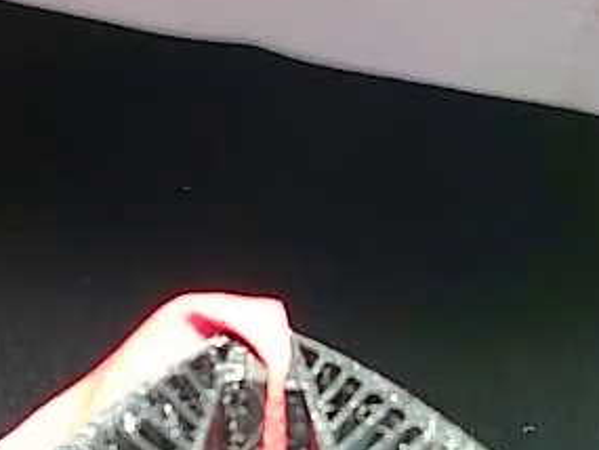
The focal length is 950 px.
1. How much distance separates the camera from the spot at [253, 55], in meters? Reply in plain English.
The spot at [253, 55] sits 0.392 m from the camera.
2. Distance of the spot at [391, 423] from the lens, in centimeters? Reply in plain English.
The spot at [391, 423] has a depth from the camera of 11.1 cm.
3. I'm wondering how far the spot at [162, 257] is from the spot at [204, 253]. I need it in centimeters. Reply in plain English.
The estimated distance from the spot at [162, 257] to the spot at [204, 253] is 1.5 cm.
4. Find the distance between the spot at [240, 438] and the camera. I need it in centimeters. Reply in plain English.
The spot at [240, 438] lies at roughly 12.3 cm from the camera.
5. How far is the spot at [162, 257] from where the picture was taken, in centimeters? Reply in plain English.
The camera sees the spot at [162, 257] at a depth of 33.9 cm.
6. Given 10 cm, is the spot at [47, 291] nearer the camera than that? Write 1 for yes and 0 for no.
0
